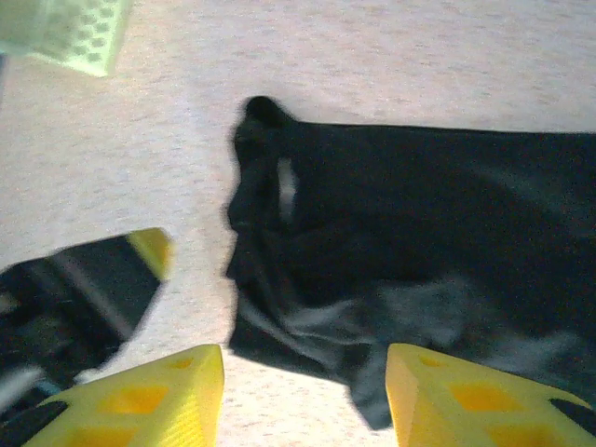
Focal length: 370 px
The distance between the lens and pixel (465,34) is 27 centimetres.
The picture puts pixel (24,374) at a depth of 18 centimetres.
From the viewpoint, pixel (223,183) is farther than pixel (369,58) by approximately 4 centimetres.
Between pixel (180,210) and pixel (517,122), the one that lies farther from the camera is pixel (180,210).
